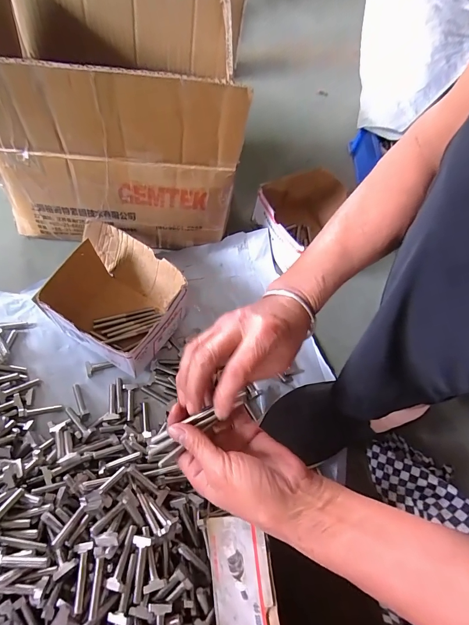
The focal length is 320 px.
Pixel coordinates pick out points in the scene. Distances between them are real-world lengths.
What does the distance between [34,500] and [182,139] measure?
438 mm

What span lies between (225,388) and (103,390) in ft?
0.875

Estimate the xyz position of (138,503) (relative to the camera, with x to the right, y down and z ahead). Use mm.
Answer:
(-105, 207, 323)

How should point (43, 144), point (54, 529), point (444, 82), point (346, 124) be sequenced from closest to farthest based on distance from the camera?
point (54, 529) < point (43, 144) < point (444, 82) < point (346, 124)

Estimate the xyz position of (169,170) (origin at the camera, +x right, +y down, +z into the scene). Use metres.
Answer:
(-0.091, -0.186, 0.436)

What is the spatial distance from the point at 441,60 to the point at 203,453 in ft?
2.658

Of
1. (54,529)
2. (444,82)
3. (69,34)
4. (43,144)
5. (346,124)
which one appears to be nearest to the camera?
(54,529)

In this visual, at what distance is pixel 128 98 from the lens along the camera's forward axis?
351 mm

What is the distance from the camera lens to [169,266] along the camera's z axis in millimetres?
467

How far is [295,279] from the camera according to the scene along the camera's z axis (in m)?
0.327

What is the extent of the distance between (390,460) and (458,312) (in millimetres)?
307

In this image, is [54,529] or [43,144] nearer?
[54,529]

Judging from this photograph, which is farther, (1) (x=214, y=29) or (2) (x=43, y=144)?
(1) (x=214, y=29)

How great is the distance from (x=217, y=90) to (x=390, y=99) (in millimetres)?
466

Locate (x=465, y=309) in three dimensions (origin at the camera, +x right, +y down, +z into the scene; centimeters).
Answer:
(12.4, 0.0, 19.8)

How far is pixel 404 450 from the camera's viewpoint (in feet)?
1.515

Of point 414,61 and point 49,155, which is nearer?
point 49,155

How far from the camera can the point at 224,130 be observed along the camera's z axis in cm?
38.9

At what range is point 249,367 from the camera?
242 millimetres

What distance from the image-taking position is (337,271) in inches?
12.73

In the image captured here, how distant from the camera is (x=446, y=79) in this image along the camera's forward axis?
663mm

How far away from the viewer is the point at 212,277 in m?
0.559

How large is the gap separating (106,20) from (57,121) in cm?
23.7
